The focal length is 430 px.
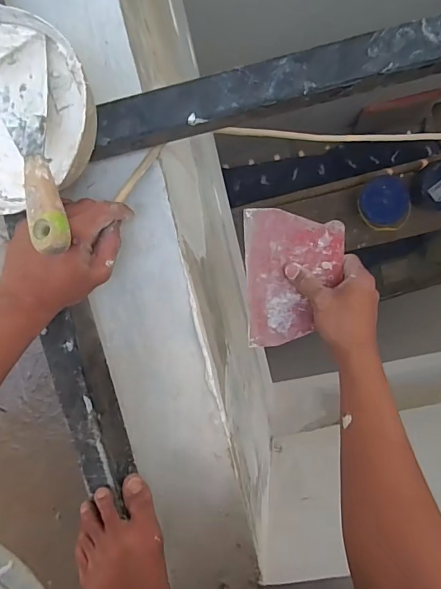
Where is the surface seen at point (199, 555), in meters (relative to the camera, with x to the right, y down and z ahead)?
(-0.025, 0.336, 0.564)

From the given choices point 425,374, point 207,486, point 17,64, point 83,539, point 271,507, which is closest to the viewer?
point 17,64

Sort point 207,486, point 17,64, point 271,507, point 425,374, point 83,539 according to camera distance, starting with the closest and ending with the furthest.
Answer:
point 17,64, point 83,539, point 207,486, point 271,507, point 425,374

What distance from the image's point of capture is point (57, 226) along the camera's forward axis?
36.7 centimetres

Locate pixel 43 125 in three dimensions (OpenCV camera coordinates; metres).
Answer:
(-0.156, -0.150, 0.393)

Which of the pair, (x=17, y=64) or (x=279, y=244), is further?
(x=279, y=244)

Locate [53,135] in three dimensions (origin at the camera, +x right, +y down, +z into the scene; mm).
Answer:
(-160, -154, 430)

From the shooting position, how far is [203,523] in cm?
56.0

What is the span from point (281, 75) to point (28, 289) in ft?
0.993

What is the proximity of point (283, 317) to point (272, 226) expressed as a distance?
0.379 feet

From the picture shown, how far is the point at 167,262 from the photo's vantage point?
520 mm

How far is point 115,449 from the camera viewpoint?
50.1 cm

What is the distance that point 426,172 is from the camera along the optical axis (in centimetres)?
247.6

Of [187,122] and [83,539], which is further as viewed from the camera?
[83,539]

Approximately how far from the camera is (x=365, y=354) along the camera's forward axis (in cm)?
44.7

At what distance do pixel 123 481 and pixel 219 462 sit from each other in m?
0.117

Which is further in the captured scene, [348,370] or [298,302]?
[298,302]

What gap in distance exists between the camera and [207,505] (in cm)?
55.5

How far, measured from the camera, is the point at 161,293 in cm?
52.8

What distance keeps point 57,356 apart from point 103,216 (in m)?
0.161

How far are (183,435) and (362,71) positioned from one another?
1.467ft

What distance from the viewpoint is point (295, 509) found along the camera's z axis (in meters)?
0.712

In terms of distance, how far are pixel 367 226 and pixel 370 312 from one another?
2.263m
